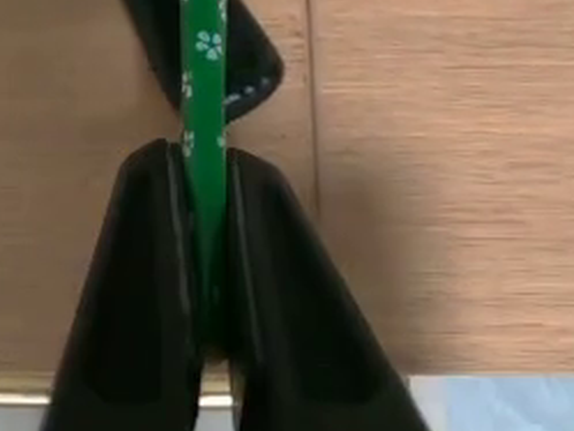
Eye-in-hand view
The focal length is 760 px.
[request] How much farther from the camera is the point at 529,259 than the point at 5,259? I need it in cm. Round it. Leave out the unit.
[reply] 2
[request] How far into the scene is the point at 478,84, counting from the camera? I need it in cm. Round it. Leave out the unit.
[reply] 17
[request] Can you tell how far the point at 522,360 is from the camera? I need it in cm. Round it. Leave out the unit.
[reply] 17
